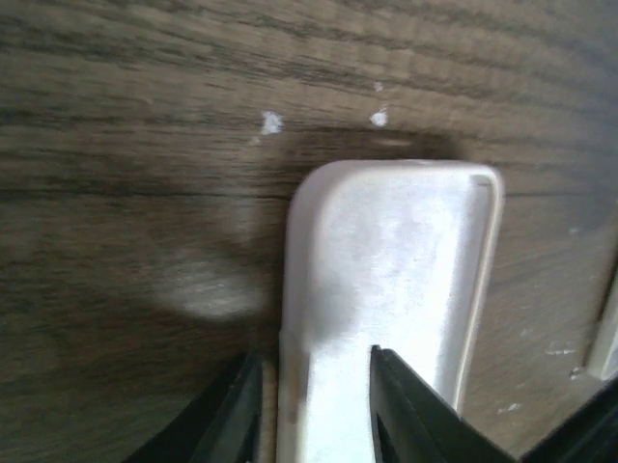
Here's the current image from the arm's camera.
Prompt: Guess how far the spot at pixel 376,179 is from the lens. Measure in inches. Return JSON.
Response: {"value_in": 3.8}

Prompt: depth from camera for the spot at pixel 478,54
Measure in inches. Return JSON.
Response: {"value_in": 4.6}

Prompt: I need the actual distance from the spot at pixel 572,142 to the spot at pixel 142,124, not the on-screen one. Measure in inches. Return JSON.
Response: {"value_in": 7.3}

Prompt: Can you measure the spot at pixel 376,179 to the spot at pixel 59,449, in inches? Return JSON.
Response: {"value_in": 3.5}

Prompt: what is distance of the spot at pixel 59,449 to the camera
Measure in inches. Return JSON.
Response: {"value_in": 2.9}

